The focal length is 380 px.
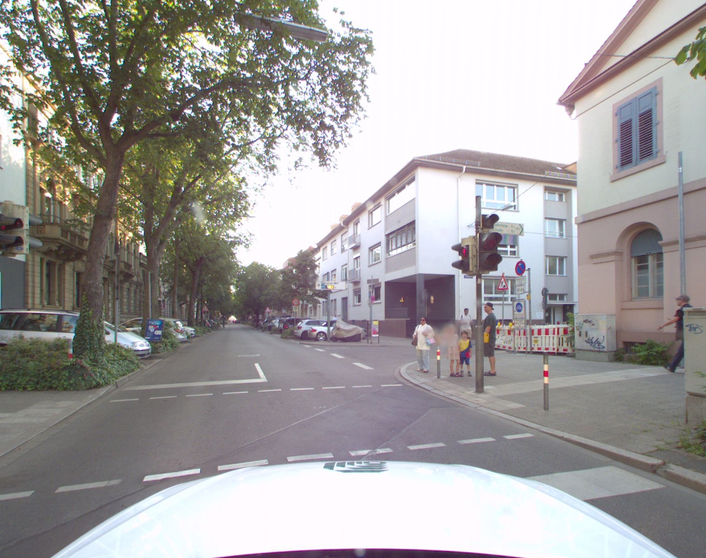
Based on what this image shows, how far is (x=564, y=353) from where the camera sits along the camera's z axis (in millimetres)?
13875

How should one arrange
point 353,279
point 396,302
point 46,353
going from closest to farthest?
point 46,353
point 396,302
point 353,279

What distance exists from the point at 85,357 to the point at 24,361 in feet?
3.71

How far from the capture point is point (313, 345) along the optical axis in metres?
21.1

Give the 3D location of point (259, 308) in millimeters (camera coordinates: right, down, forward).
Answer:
(-15707, 5021, 63882)

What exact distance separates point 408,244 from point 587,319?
14668 millimetres

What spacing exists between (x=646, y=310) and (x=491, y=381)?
5791 mm

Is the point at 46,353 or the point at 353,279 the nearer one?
the point at 46,353

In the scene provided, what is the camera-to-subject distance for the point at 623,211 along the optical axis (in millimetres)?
11539

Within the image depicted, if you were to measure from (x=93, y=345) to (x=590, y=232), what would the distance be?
14.5 metres

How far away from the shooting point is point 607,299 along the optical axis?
11806 millimetres

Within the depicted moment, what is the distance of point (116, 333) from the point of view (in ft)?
38.9

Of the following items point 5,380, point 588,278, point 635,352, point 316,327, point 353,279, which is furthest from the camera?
point 353,279

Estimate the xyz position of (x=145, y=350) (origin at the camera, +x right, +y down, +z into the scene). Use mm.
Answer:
(-6773, 2321, 12289)

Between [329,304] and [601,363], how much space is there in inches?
1400

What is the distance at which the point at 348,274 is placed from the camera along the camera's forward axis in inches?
1492

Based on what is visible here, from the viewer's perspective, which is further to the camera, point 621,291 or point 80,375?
point 621,291

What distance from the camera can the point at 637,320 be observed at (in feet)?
36.6

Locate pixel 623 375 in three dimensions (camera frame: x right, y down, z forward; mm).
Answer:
(6196, 2191, 8700)

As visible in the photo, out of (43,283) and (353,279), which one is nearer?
(43,283)

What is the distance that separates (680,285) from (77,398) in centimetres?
1397

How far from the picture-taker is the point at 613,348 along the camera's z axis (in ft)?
36.8

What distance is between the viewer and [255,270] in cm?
6290
